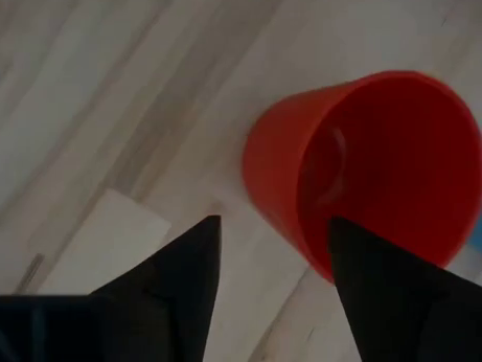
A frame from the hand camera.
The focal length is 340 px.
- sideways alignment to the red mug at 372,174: 60 millimeters to the right
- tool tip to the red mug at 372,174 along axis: 88 millimeters
